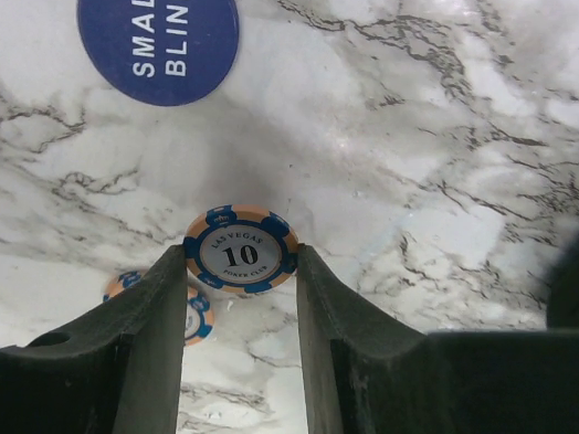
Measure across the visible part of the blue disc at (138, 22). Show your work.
Real size: about 4.7 cm
Endpoints: (79, 22), (238, 22)
Apparent size = 238 - 79 = 159 px
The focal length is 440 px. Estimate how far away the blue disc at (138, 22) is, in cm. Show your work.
Distance from the camera = focal length * real size / apparent size = 440 * 4.7 / 159 = 13.0 cm
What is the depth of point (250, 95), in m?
0.142
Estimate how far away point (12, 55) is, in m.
0.136
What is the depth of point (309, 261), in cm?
12.3
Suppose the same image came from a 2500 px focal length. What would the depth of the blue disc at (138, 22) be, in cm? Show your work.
Distance from the camera = focal length * real size / apparent size = 2500 * 4.7 / 159 = 73.9 cm
